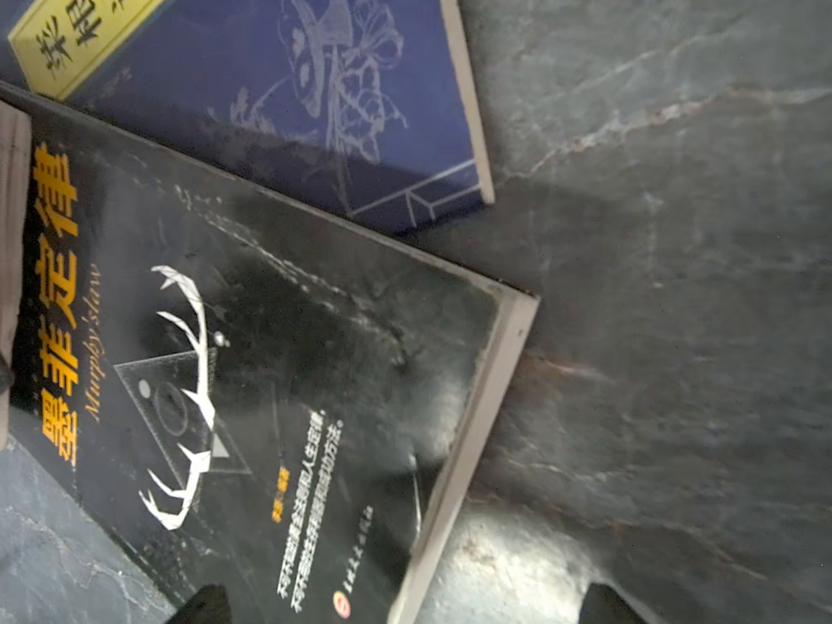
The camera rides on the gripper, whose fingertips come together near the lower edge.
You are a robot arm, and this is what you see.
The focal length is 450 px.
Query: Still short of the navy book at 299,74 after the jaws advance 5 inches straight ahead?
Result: No.
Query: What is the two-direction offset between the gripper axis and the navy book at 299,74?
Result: 1.0 inches to the left, then 3.8 inches up.
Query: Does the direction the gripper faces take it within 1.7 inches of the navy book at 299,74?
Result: No.
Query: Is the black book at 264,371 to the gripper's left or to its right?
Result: Left.
